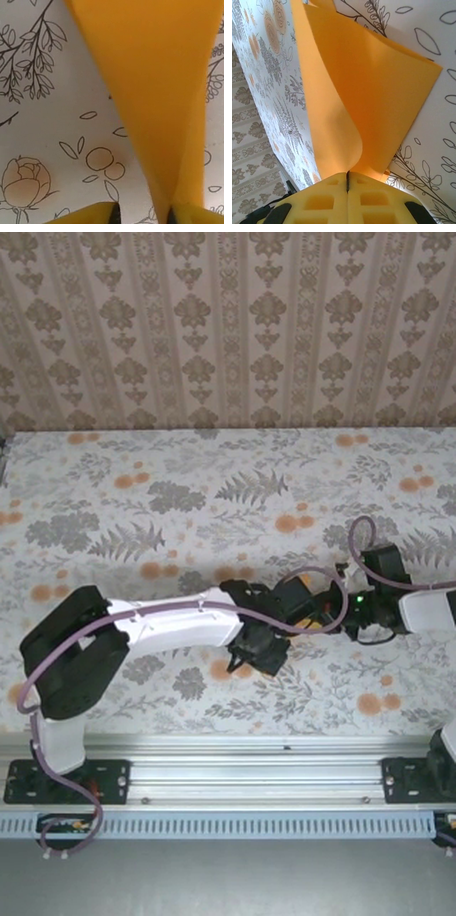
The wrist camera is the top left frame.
Operator: The paper at 143,12 is how far from the camera? Give it in meters. Answer in a sentence.
Robot: The z-distance from the camera to the paper at 143,12 is 0.10 meters.
Operator: From this vantage point, how far off is the spot at 123,57? Give it in meters. Answer in a sentence.
Robot: Looking through the camera, the spot at 123,57 is about 0.10 meters away.
Operator: Give me the range from the camera to the spot at 159,187. Give it in meters. Answer in a sentence.
Robot: The distance from the camera to the spot at 159,187 comes out to 0.11 meters.
